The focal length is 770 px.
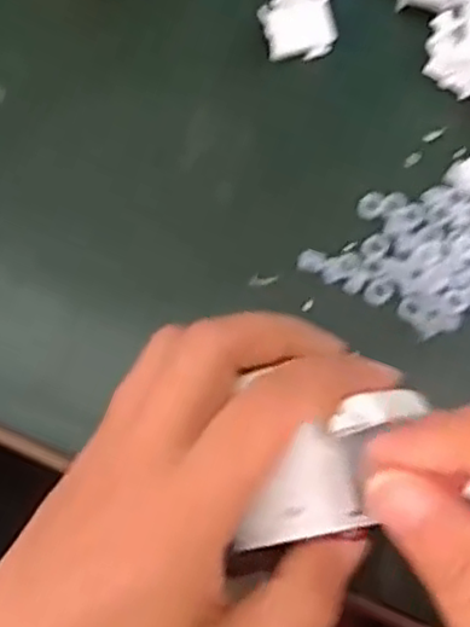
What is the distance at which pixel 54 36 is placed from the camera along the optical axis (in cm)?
37.6

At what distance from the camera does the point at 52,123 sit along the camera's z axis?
0.39 metres

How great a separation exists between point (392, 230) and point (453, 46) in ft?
0.26

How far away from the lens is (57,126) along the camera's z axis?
389mm

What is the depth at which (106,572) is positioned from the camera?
0.745ft

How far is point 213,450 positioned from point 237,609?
0.05 m

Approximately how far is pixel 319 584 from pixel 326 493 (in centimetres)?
2.5

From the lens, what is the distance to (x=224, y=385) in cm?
23.8

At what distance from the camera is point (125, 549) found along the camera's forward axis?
227 millimetres

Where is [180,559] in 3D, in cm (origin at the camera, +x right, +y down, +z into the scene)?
(-1.6, 6.8, 22.2)

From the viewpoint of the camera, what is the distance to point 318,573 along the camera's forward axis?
0.762 ft

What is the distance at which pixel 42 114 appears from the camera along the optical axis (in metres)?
0.39

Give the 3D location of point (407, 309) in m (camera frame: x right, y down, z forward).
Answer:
(0.067, -0.002, 0.306)

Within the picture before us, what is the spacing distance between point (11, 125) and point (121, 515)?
0.748 ft

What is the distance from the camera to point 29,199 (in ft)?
1.30

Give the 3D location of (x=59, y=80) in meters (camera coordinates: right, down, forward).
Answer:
(-0.091, -0.121, 0.383)

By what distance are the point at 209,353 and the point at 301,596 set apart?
2.90 inches
